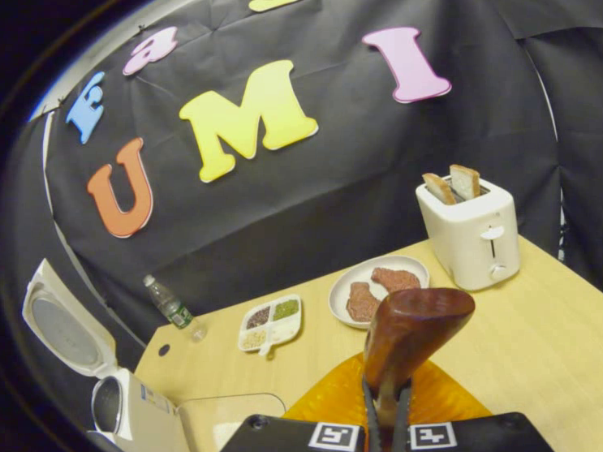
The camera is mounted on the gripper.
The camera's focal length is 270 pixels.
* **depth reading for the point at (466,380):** 211 millimetres
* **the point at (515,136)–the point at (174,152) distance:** 1014 millimetres
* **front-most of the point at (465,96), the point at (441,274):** the point at (441,274)
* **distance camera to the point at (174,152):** 693 millimetres
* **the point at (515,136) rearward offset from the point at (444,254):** 151 millimetres
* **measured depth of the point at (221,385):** 405 millimetres
